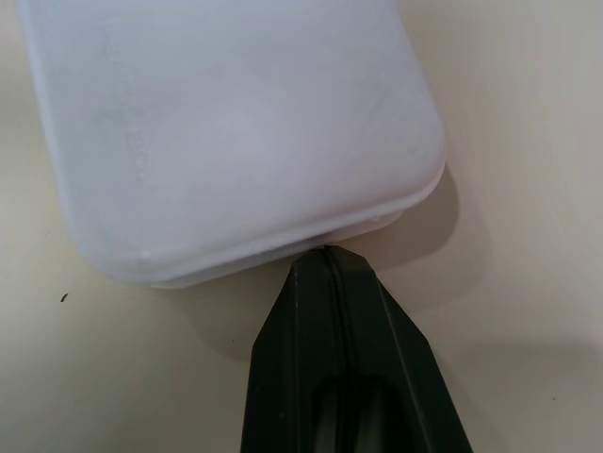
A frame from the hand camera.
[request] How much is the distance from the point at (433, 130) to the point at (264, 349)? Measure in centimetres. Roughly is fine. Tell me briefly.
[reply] The distance from the point at (433, 130) to the point at (264, 349) is 6 cm.
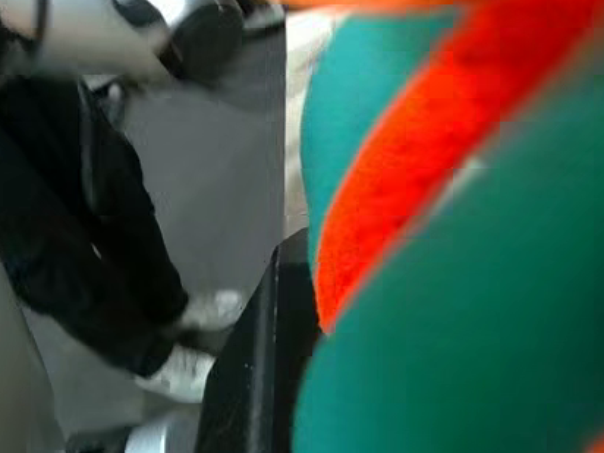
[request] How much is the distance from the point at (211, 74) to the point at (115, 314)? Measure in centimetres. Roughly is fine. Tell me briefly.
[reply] The distance from the point at (211, 74) to the point at (115, 314) is 66 cm.
